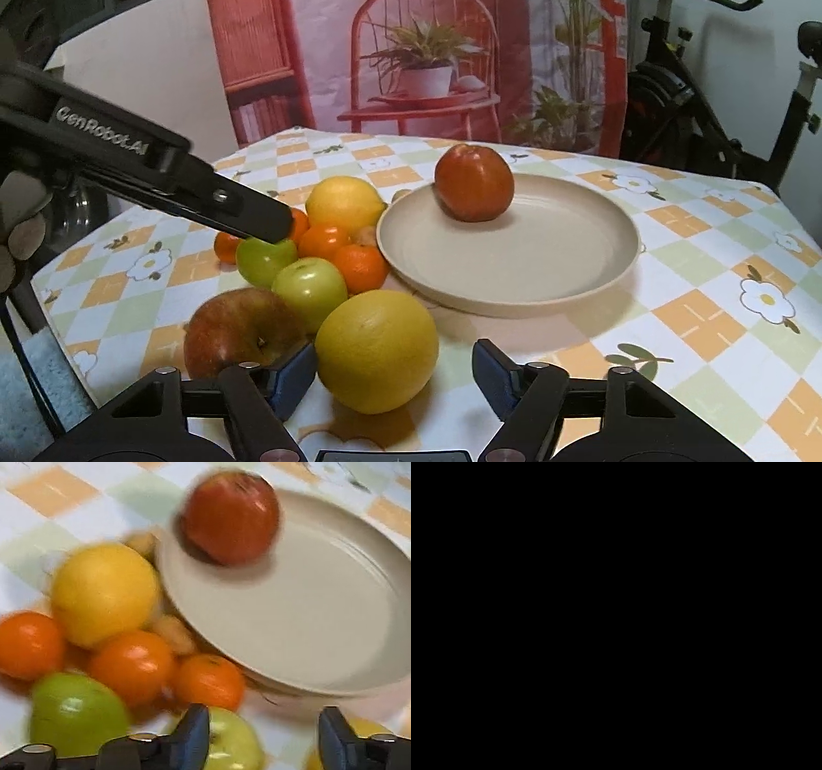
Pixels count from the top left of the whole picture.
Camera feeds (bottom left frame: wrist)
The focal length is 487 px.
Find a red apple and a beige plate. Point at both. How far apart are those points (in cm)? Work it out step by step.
Red apple: pixel (231, 517), depth ≈ 29.7 cm
Beige plate: pixel (337, 618), depth ≈ 32.7 cm
Offset in the image plane ≈ 9.4 cm
Depth offset = 32.7 − 29.7 = 3.0 cm
Total distance = √(offset in the image plane² + depth offset²) = √(9.4² + 3.0²) = 9.9 cm
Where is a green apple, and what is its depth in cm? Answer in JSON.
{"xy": [230, 758], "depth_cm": 18.6}
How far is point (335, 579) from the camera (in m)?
0.355
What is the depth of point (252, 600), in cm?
31.4
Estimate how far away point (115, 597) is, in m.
0.231
